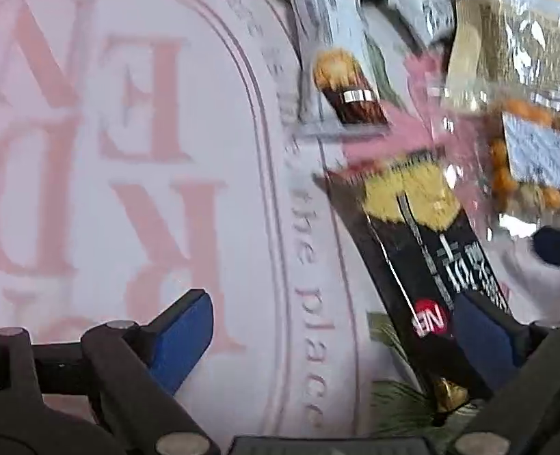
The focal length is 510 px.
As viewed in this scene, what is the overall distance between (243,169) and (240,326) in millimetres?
71

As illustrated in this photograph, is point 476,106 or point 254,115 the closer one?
point 254,115

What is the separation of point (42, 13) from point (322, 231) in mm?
183

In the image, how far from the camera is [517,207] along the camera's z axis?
0.775 feet

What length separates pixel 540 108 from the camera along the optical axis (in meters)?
0.268

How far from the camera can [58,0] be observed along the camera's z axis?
237 millimetres

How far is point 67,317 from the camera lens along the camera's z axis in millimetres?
180

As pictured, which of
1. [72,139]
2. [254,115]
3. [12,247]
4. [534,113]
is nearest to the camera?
[12,247]

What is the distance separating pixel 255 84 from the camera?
246 millimetres

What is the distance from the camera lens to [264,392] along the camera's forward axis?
0.188 meters

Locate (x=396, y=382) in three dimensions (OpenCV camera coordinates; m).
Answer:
(0.047, 0.065, 0.201)

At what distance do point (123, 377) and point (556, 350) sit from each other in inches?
3.10

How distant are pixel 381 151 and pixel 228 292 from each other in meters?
0.104

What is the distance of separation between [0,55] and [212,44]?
0.111m

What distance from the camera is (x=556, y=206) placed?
238mm

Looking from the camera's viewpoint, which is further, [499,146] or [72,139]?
[499,146]

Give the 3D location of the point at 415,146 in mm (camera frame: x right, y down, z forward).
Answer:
(68, -41, 250)

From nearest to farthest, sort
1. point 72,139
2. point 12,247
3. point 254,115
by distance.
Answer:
point 12,247
point 72,139
point 254,115

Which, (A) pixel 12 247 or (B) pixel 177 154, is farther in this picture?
(B) pixel 177 154

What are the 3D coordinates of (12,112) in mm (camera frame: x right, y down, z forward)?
(-123, -50, 207)

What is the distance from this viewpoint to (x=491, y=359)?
0.114 m

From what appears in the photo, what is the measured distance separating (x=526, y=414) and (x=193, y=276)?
0.152 meters

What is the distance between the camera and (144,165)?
0.214m
